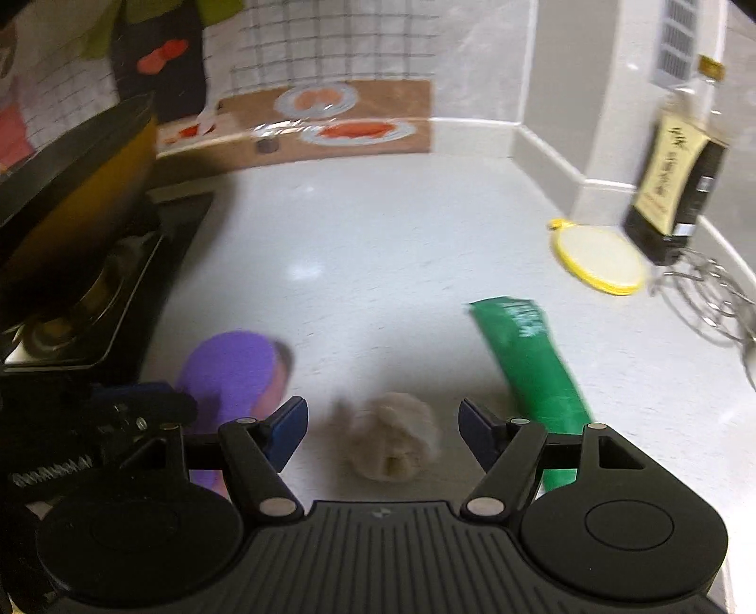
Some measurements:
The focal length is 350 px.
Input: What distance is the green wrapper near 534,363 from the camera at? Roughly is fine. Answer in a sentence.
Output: It's 212 mm away.
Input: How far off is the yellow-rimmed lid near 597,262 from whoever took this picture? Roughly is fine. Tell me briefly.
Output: Maybe 310 mm.
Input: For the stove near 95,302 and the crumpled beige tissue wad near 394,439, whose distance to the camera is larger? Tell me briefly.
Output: Probably the stove.
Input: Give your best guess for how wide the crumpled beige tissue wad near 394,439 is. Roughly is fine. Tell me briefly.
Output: Close to 53 mm.
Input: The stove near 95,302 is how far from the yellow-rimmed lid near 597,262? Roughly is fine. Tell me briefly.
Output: Around 527 mm.
